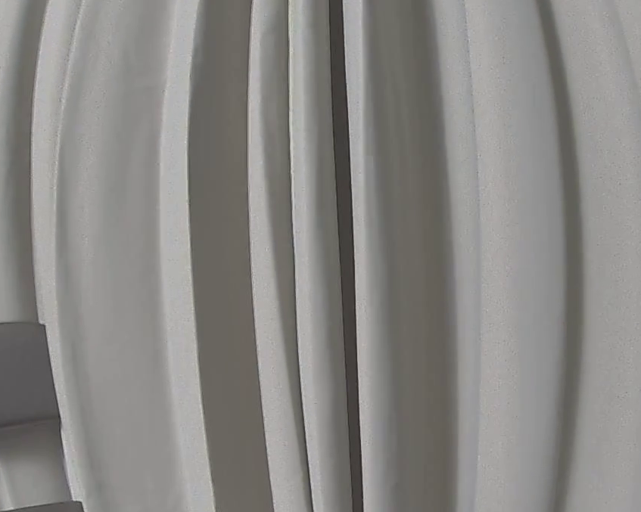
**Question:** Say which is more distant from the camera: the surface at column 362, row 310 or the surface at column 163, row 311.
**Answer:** The surface at column 163, row 311

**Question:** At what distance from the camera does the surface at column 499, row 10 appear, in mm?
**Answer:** About 452 mm

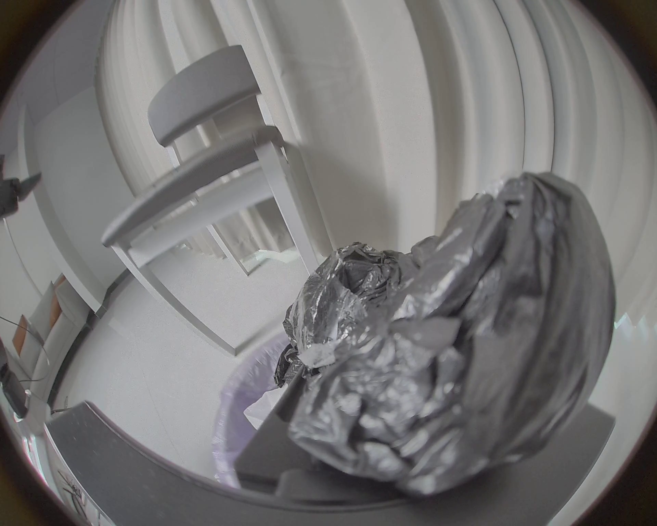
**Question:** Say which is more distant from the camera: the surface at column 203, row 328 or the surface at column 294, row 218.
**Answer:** The surface at column 203, row 328

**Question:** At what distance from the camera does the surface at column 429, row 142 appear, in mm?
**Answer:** About 190 mm

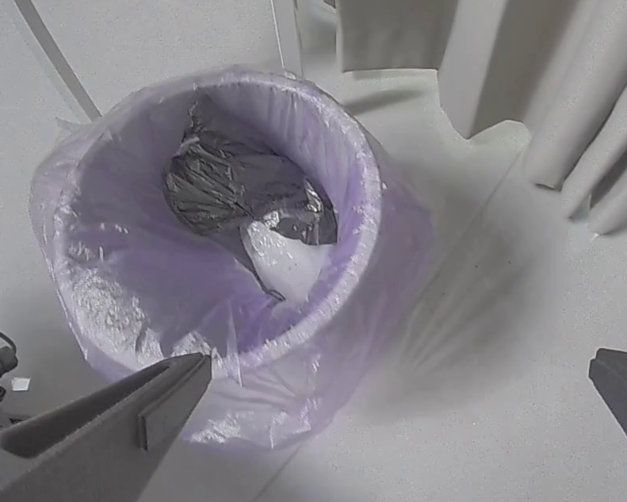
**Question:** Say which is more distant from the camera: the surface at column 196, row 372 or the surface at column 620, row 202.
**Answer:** The surface at column 620, row 202

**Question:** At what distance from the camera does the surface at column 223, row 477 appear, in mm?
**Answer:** About 408 mm

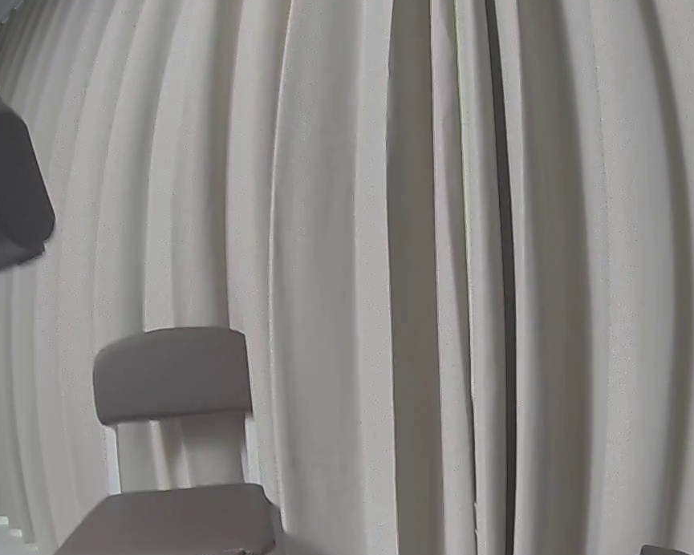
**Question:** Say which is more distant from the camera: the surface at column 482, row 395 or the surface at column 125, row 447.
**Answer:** The surface at column 125, row 447

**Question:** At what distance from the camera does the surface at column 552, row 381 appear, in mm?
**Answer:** About 534 mm

